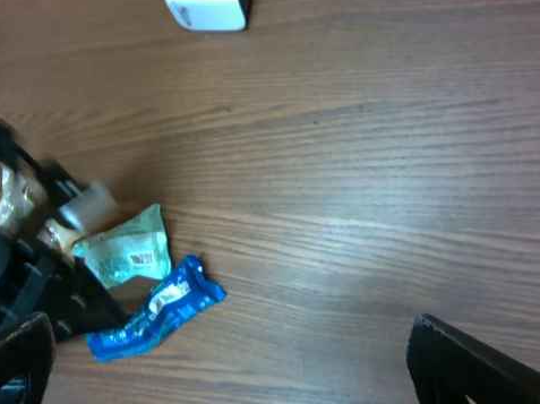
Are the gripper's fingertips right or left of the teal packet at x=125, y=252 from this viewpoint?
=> Right.
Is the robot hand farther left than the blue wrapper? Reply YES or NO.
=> NO.
